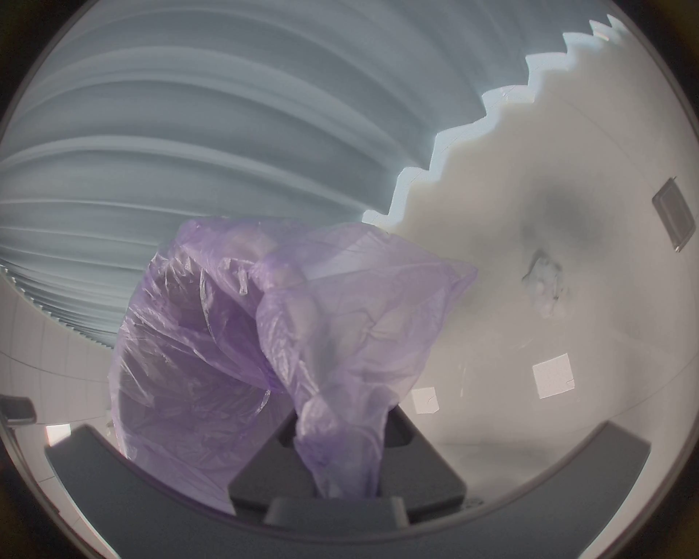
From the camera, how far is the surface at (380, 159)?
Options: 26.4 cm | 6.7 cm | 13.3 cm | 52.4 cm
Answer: 52.4 cm
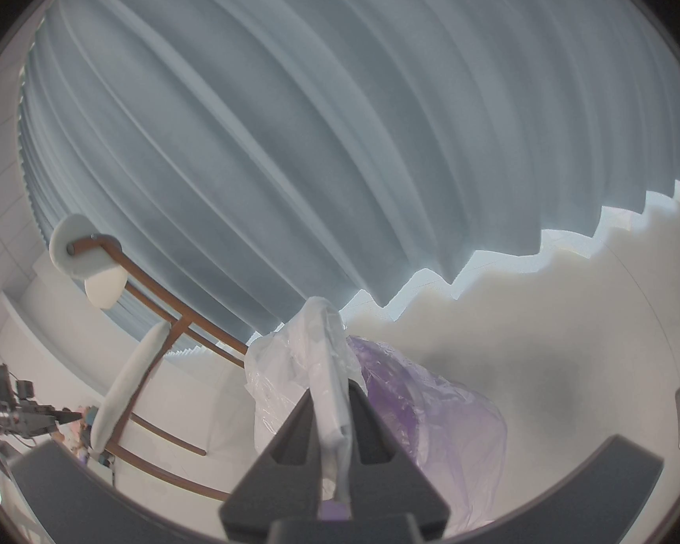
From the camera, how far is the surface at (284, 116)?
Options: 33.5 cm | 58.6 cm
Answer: 33.5 cm
